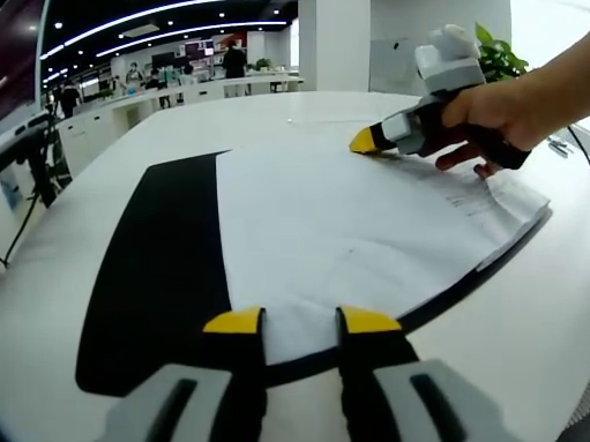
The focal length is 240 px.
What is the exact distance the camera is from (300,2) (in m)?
2.170

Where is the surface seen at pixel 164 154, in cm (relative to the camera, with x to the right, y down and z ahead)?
(-21.9, -10.7, 35.4)

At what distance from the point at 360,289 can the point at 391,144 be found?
188 mm

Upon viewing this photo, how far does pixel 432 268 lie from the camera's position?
0.138 metres

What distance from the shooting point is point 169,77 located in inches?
164.82

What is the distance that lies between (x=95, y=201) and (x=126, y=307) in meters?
0.204

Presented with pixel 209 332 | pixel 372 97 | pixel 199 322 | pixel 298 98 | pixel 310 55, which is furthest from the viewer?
pixel 310 55

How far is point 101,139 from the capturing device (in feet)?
5.510

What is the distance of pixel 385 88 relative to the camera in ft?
9.741

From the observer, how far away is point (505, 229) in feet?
0.502

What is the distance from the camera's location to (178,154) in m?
0.348

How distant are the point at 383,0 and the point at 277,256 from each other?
427.1 centimetres

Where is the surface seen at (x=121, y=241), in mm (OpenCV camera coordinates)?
(-154, 22, 176)

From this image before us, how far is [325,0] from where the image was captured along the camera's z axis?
72.92 inches

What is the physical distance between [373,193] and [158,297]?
0.194 meters

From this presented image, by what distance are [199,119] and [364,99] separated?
58.0 cm

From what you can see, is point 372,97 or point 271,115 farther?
point 372,97

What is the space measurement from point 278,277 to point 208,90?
2.280 meters

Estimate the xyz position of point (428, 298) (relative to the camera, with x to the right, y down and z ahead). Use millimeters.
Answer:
(78, 47, 123)

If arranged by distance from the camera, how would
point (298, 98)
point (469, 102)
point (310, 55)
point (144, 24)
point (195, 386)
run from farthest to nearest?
point (144, 24), point (310, 55), point (298, 98), point (469, 102), point (195, 386)

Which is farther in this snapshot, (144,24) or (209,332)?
(144,24)

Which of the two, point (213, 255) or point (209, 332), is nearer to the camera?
point (209, 332)

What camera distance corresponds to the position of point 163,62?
156.22 inches
